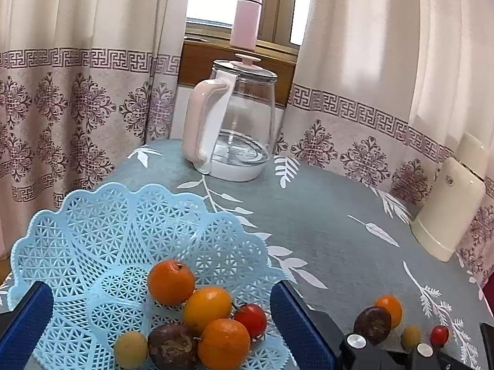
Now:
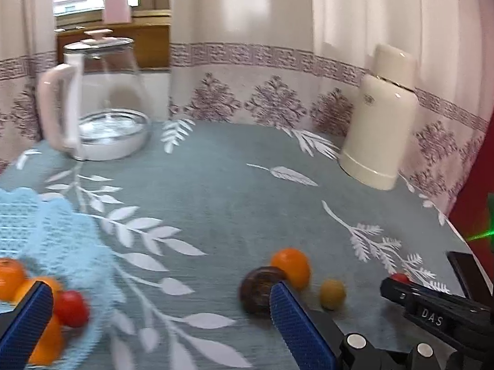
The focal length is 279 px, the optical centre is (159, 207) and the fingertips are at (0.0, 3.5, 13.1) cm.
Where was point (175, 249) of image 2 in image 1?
[306, 279]
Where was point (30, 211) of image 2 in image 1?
[191, 217]
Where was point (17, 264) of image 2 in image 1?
[188, 269]
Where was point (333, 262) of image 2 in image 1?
[409, 313]
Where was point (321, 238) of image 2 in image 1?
[402, 292]
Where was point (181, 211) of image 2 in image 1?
[306, 247]
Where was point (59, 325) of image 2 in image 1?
[244, 335]
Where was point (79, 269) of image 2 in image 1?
[242, 283]
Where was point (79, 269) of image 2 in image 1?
[243, 284]
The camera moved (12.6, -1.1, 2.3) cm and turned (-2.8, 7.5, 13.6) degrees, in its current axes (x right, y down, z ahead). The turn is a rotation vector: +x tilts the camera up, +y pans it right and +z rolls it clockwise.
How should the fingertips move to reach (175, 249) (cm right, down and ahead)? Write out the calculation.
In image 1: (306, 279)
Lens distortion: too large to triangulate
Depth ≈ 27.7 cm
Right of the camera = (x - centre x) × depth / focal length = (175 - 159) × 27.7 / 279 = 1.6 cm
Down from the camera = (y - centre y) × depth / focal length = (249 - 207) × 27.7 / 279 = 4.2 cm
Offset = (right, down, depth) - fingertips = (1.6, 4.2, 27.7) - (0.0, 3.5, 13.1) = (1.6, 0.7, 14.6) cm
Between the fingers? no
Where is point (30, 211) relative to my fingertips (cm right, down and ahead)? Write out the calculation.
In image 1: (191, 217)
Lens distortion: too large to triangulate
Depth ≈ 25.9 cm
Right of the camera ≈ -13.0 cm
Down from the camera ≈ 0.4 cm
Offset = (right, down, depth) - fingertips = (-13.0, 0.4, 25.9) - (0.0, 3.5, 13.1) = (-13.0, -3.1, 12.8) cm
Between the fingers? no
